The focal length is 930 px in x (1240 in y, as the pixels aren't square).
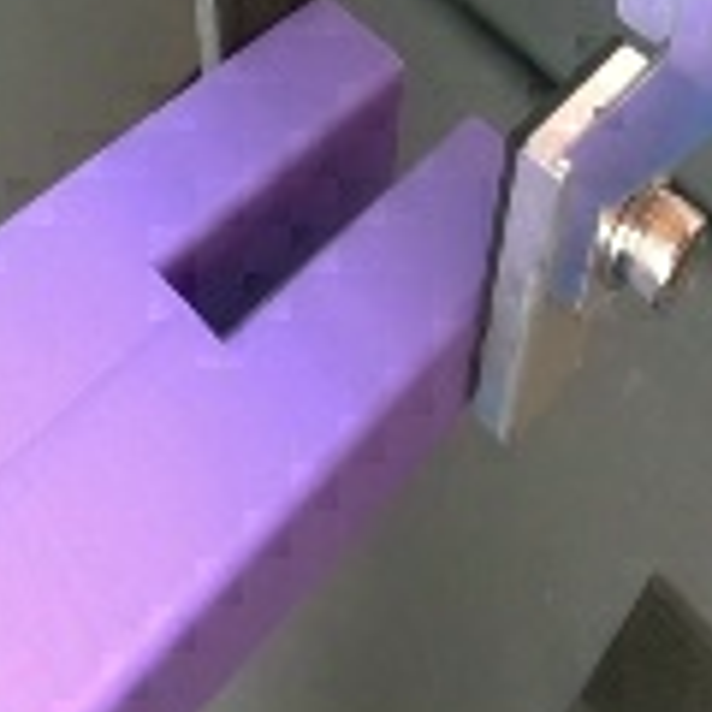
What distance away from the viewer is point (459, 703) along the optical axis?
309 millimetres

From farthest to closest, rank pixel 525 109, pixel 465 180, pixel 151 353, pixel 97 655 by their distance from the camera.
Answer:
pixel 525 109, pixel 465 180, pixel 151 353, pixel 97 655

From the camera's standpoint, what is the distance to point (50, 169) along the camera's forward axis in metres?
0.38

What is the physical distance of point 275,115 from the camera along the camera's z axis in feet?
0.50

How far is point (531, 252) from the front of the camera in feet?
0.40

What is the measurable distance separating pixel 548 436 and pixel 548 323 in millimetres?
220

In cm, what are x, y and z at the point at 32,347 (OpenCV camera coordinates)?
(-4.3, -0.1, 12.3)

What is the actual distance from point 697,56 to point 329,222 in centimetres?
6.8

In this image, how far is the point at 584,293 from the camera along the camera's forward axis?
123 millimetres

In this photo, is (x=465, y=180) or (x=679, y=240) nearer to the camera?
(x=679, y=240)

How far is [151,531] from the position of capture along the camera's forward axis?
0.11 meters

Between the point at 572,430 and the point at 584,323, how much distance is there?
8.31 inches

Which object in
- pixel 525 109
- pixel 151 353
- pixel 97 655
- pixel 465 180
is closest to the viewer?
pixel 97 655

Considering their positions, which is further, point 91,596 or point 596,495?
point 596,495

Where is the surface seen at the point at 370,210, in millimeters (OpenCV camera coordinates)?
(2, -17, 146)

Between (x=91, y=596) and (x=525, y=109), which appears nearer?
(x=91, y=596)

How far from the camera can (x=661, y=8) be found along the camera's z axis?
0.12m

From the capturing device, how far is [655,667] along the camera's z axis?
0.29m

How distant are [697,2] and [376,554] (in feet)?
0.78

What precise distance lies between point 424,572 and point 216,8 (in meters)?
0.20

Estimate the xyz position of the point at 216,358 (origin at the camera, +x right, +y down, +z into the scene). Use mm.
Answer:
(-19, 0, 126)

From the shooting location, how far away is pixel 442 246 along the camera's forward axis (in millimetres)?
142

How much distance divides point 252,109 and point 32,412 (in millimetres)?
56
